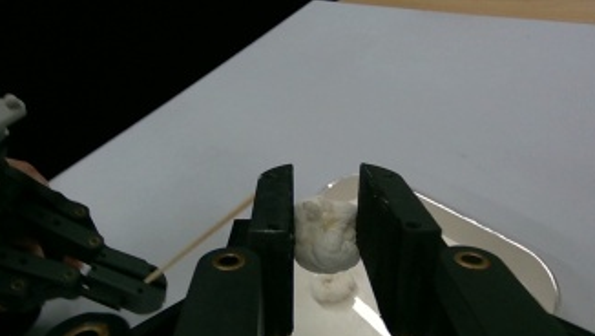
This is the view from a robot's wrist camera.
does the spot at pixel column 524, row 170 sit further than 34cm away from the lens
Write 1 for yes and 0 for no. 0
